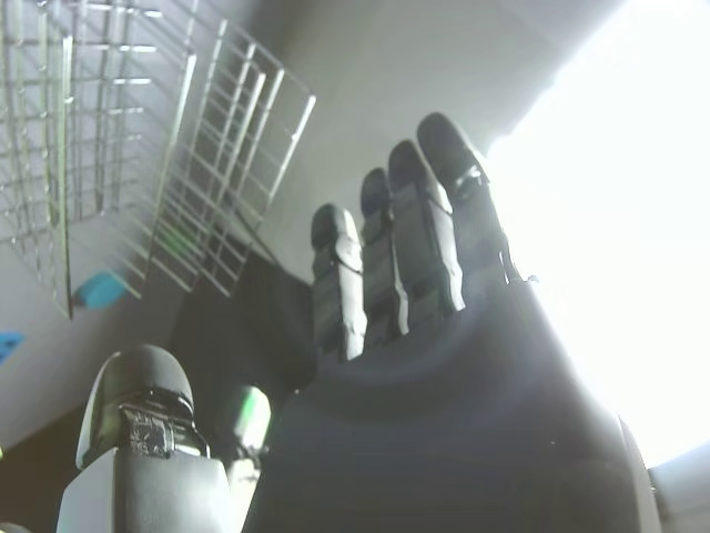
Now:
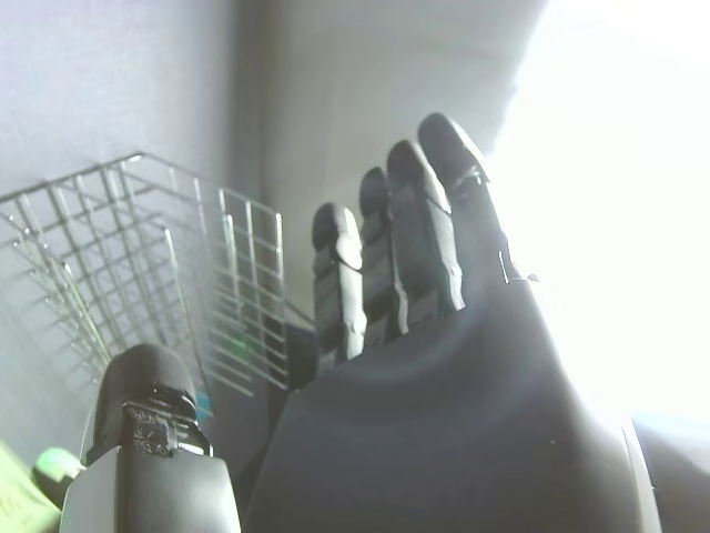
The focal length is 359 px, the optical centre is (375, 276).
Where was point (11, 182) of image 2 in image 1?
out of view
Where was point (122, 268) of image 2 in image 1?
[88, 123]
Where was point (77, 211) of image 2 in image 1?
[64, 34]
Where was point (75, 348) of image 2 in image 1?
[6, 192]
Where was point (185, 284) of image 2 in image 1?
[147, 171]
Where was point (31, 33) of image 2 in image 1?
out of view
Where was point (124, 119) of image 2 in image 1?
out of view
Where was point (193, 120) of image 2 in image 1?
out of view
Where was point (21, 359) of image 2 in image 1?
out of view
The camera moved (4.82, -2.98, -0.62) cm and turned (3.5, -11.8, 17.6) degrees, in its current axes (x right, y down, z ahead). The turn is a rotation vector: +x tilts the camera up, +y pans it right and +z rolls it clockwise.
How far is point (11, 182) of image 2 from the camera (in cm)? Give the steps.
Match in image 1: out of view, so can't triangulate
Depth ≈ 23.2 cm
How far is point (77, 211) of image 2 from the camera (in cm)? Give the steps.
Match in image 1: (64, 34)
Lens distortion: too large to triangulate
Depth ≈ 27.9 cm
